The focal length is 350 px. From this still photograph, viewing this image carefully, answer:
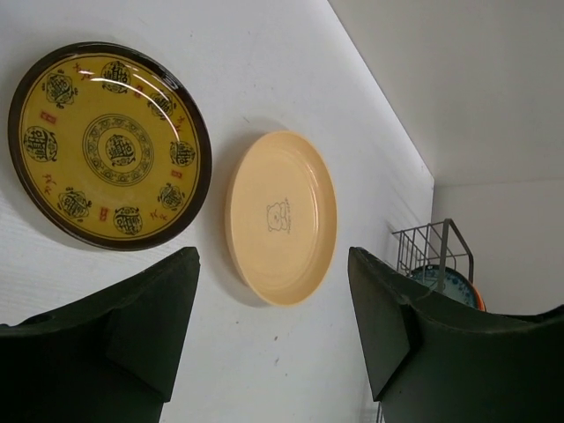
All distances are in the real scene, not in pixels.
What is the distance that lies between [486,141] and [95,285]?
796mm

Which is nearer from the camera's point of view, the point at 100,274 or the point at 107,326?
the point at 107,326

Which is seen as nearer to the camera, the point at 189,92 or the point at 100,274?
the point at 100,274

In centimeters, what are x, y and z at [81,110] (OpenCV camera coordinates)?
(-14.1, -7.3, 23.6)

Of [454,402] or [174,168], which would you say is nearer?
[454,402]

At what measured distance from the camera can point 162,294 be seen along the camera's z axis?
106mm

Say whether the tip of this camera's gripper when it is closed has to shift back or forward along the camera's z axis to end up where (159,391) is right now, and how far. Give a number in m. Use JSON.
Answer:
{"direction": "back", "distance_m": 0.047}

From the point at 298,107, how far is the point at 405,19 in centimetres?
24.1

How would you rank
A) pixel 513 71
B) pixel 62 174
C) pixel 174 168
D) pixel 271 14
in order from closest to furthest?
1. pixel 62 174
2. pixel 174 168
3. pixel 271 14
4. pixel 513 71

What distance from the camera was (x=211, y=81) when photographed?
335mm

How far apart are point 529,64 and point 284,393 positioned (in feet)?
2.027

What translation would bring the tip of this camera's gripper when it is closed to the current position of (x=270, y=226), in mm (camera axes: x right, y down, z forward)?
(-11, -4, 243)

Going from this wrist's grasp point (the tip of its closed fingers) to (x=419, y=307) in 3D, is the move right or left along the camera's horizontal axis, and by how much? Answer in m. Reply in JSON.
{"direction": "right", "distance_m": 0.037}

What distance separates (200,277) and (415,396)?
26.9 centimetres

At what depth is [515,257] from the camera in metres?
0.821

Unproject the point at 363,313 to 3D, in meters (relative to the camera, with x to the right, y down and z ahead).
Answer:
(0.027, 0.033, 0.117)

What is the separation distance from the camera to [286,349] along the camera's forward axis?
1.379 feet

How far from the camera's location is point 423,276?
69.0 centimetres

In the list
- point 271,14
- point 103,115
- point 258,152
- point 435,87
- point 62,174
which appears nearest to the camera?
point 62,174

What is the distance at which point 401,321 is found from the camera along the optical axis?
0.079 meters

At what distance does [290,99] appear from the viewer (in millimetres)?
436

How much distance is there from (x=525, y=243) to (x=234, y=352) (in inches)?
31.03

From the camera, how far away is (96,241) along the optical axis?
23.2 cm

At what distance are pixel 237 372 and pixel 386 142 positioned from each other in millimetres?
518

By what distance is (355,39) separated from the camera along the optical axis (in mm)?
572

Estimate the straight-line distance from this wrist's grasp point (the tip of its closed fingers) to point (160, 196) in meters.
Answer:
0.168

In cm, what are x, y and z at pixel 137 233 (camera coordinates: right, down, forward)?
(-11.2, 1.3, 26.2)
